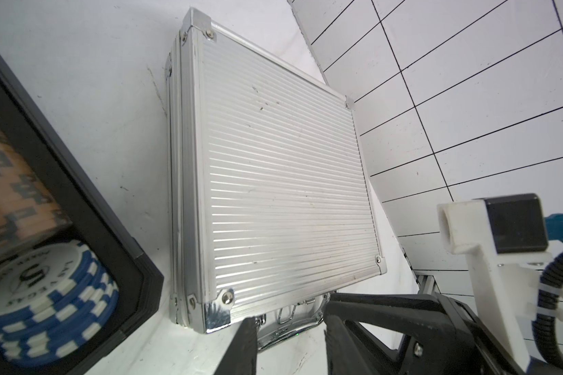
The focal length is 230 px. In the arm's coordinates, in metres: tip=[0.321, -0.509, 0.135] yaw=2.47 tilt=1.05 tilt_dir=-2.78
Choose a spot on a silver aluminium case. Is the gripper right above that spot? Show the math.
Silver aluminium case: pixel (276, 240)
Where the gripper would land: (187, 311)
Error right in the picture ≈ 0.035 m
Error up in the picture ≈ 0.044 m
Picture right, in the arm's axes = (cos(yaw), sin(yaw)) = (cos(2.47), sin(2.47)) = (-0.783, 0.622)
Picture up, in the arm's axes = (-sin(yaw), cos(yaw)) = (-0.622, -0.783)
Move = error right × picture right + error up × picture up = 0.035 × (-0.783, 0.622) + 0.044 × (-0.622, -0.783) = (-0.055, -0.013) m
New position = tip + move = (0.321, -0.509) + (-0.055, -0.013) = (0.266, -0.522) m
Distance to move = √((-0.055)² + (-0.013)²) = 0.057 m
Lined up (within 0.02 m)? 0.057 ≥ 0.02, so no
